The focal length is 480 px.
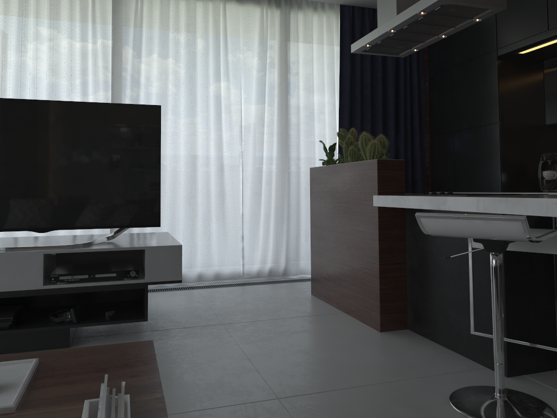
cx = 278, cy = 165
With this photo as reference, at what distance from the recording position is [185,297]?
3.57 m

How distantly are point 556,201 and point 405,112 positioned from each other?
3305 millimetres

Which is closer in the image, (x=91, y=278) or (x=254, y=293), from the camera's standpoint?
(x=91, y=278)

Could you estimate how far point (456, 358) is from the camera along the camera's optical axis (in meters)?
2.25

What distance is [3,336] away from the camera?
7.72ft

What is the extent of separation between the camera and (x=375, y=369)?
6.97 ft

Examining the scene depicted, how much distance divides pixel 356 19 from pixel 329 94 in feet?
2.55

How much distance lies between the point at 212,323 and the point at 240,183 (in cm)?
159

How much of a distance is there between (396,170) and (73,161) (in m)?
1.81

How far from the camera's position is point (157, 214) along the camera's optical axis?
275 centimetres

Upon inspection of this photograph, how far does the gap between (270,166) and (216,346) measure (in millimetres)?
2117

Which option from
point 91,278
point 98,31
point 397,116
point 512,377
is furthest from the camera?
point 397,116

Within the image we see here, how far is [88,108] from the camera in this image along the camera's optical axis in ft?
8.75

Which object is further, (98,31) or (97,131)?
(98,31)

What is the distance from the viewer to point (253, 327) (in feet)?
9.14

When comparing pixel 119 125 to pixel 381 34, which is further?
pixel 381 34

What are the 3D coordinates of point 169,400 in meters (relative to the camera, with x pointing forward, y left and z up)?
(1.82, 0.41, -0.89)

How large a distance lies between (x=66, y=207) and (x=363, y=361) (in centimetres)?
173

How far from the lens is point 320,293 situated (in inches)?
137

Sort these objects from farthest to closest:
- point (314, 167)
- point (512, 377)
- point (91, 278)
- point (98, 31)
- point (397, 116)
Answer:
point (397, 116)
point (98, 31)
point (314, 167)
point (91, 278)
point (512, 377)

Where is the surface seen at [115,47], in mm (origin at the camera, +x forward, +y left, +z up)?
(4001, 1361, 986)

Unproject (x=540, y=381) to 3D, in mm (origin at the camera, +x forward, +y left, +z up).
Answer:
(1979, -1079, -886)

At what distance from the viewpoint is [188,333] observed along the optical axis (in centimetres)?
268
